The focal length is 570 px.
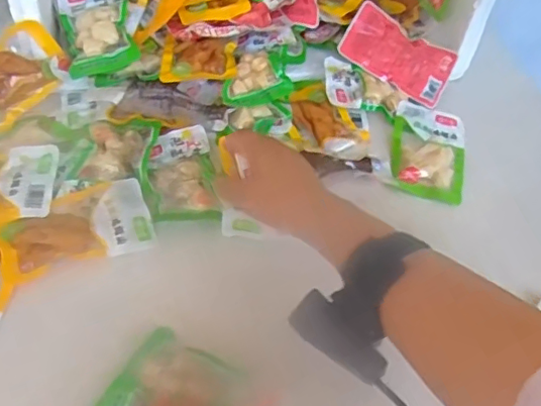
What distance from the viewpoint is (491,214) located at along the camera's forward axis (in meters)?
0.588

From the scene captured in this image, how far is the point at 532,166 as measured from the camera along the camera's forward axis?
2.072ft

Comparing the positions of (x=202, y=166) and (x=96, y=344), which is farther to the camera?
(x=202, y=166)

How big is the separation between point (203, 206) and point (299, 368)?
18.7cm

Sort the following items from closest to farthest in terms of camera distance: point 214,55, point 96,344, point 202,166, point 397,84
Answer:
point 96,344 < point 202,166 < point 214,55 < point 397,84

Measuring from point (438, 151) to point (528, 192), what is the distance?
0.104m

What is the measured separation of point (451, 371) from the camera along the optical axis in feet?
1.097

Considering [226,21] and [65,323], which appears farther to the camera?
[226,21]

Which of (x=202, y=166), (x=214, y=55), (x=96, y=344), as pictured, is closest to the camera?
(x=96, y=344)

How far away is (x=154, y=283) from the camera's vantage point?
490 mm

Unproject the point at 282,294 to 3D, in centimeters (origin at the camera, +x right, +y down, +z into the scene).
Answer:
(0.9, 7.4, 46.1)

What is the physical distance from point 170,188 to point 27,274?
0.148m

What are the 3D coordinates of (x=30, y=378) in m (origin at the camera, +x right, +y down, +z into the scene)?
(-0.183, 0.134, 0.436)

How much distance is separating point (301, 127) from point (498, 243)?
0.241m

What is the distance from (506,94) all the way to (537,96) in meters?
0.044

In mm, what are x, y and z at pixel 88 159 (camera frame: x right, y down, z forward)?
(-178, -43, 557)

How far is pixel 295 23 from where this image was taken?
2.181ft

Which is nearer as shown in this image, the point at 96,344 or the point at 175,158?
the point at 96,344

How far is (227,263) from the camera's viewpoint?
0.494 m

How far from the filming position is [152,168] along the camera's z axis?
0.562 meters

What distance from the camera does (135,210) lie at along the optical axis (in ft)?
1.751

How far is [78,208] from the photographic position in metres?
0.541

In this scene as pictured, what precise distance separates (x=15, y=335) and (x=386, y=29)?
53.3 cm
